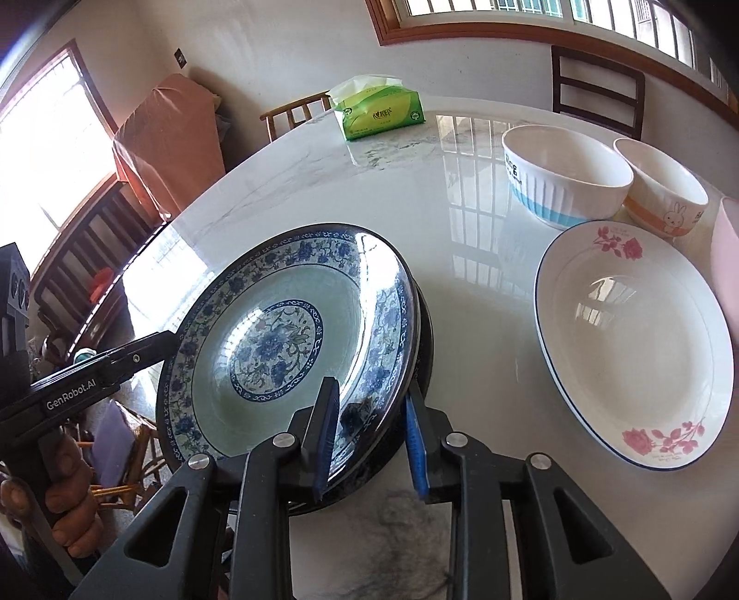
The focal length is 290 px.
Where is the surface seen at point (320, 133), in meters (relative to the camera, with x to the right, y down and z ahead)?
(-0.098, -0.366, 0.490)

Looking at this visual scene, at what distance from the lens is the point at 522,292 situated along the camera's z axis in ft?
0.587

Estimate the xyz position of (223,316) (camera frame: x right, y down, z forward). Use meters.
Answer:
(-0.116, 0.002, 0.207)

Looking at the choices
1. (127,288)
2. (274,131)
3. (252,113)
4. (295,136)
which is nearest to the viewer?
(127,288)

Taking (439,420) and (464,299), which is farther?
(464,299)

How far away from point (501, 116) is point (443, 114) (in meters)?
0.108

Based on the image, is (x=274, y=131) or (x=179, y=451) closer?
(x=179, y=451)

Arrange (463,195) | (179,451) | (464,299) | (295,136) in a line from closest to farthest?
(179,451), (464,299), (463,195), (295,136)

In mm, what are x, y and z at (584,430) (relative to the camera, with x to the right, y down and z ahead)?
(122, 67, 117)

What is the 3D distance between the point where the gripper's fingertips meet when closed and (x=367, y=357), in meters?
0.021

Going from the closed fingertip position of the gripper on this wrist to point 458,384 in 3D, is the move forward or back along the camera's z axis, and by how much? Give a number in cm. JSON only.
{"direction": "forward", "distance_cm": 2.8}

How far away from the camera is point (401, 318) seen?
137mm

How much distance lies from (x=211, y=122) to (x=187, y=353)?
2.153 metres

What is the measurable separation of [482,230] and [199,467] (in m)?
0.245

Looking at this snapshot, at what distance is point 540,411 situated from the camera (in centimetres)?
13.3

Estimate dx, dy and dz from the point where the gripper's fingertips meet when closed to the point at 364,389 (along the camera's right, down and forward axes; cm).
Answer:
(-0.3, -0.1, 0.1)

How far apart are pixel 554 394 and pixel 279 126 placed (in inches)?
68.29

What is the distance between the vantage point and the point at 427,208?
256 millimetres

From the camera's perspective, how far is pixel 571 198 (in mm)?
166

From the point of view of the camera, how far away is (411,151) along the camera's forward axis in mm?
339

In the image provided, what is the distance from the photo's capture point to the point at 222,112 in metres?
1.625

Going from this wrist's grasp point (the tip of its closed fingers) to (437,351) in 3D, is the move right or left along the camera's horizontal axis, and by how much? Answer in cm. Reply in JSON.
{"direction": "right", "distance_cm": 4.2}

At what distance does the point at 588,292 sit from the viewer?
16.0 centimetres

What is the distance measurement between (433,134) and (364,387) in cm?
39.6

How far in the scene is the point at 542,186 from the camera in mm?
176

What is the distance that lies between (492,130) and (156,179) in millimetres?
2125
